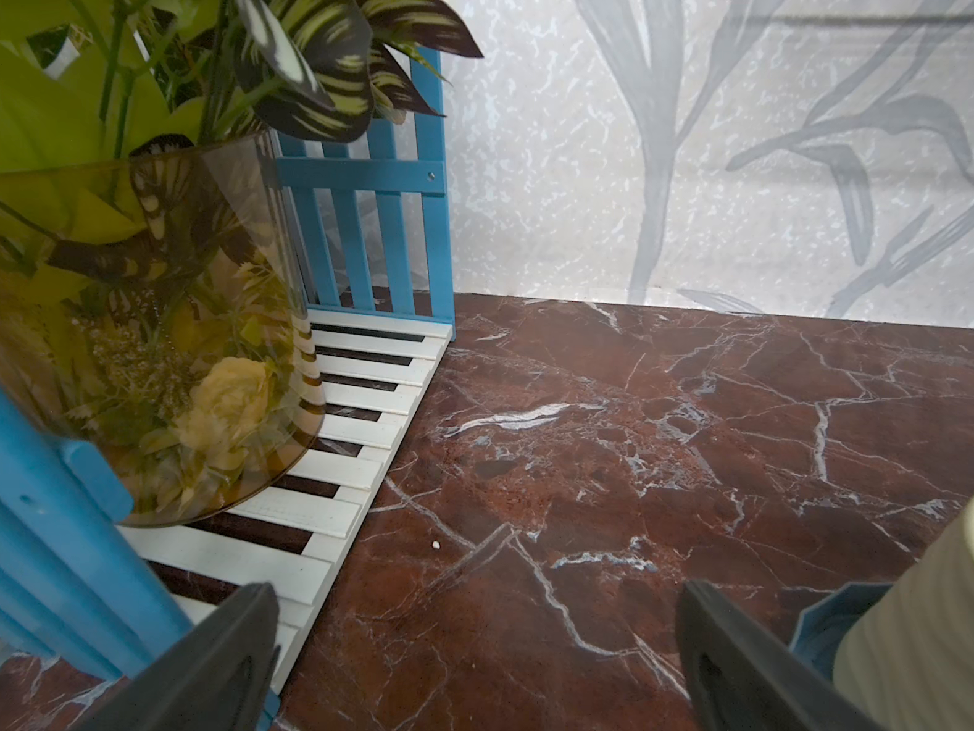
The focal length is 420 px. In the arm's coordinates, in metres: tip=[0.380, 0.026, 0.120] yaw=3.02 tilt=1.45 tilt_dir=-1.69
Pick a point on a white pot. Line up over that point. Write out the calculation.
White pot: at (945, 667)
Going straight down, the gripper lands: below the picture
Error right in the picture ~ 0.137 m
Error up in the picture ~ 0.004 m
Picture right, in the arm's axes = (cos(yaw), sin(yaw)) = (cos(3.02), sin(3.02)) = (-0.993, 0.121)
Picture up, in the arm's axes = (-sin(yaw), cos(yaw)) = (-0.121, -0.993)
Move = error right * picture right + error up * picture up = 0.137 * (-0.993, 0.121) + 0.004 * (-0.121, -0.993) = (-0.137, 0.013) m
New position = tip + move = (0.380, 0.026) + (-0.137, 0.013) = (0.243, 0.039) m
Distance to move = sqrt((-0.137)**2 + 0.013**2) = 0.138 m
Lined up before moving (within 0.02 m)? 0.138 >= 0.02, so no
